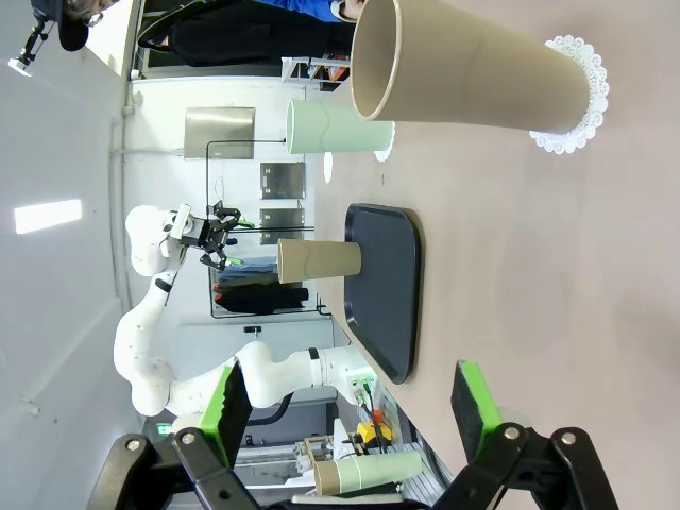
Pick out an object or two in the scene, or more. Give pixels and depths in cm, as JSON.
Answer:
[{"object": "tan cup", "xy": [468, 74], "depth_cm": 18.7}]

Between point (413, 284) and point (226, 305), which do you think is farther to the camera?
point (226, 305)

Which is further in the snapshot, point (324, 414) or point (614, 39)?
point (324, 414)

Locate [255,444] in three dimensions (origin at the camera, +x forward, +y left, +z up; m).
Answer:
(4.925, 1.266, -2.518)

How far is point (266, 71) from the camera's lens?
3.981 m

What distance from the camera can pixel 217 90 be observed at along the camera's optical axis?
151.64 inches

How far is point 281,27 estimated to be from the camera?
6.299 feet

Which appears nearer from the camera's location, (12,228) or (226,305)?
(12,228)

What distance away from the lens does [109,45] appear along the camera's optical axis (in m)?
2.986

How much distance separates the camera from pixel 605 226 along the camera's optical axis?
0.223 meters

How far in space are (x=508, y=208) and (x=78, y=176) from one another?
3396mm

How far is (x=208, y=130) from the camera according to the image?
12.822 ft

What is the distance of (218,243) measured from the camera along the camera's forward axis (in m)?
0.882

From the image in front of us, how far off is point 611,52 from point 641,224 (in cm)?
11.9

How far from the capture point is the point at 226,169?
4.046m

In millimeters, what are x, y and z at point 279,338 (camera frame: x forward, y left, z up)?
(4531, 788, -877)

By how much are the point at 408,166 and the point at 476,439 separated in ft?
1.543

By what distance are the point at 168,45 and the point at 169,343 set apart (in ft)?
10.968
